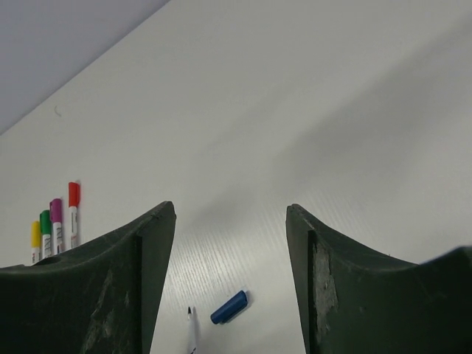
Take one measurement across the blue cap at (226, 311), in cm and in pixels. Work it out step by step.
Physical size ~ 4.3 cm
Endpoints: (213, 323), (246, 295)
Apparent size = sqrt((246 - 213)**2 + (323 - 295)**2) = 43 px
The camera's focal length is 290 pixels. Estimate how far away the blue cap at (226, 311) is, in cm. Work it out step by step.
Distance from the camera = focal length * physical size / apparent size = 290 * 4.3 / 43 = 29.0 cm
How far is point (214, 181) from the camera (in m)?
0.344
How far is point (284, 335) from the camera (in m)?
0.258
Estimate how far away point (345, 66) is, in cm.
32.4
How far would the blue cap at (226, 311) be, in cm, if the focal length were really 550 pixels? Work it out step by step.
Distance from the camera = focal length * physical size / apparent size = 550 * 4.3 / 43 = 55.0 cm
